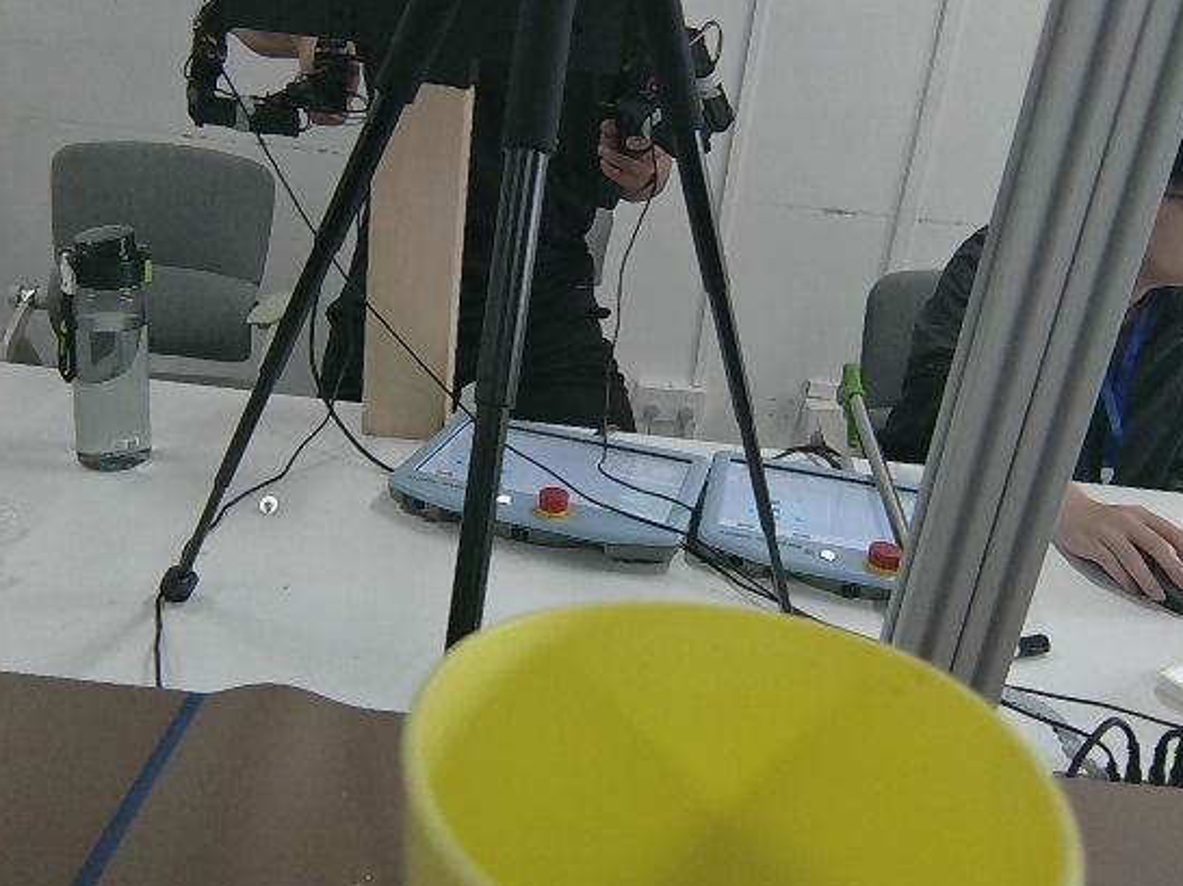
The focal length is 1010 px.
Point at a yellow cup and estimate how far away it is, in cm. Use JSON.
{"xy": [618, 748], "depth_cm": 14.7}
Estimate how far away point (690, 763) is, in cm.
15.1
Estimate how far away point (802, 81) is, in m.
2.333
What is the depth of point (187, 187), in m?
2.046
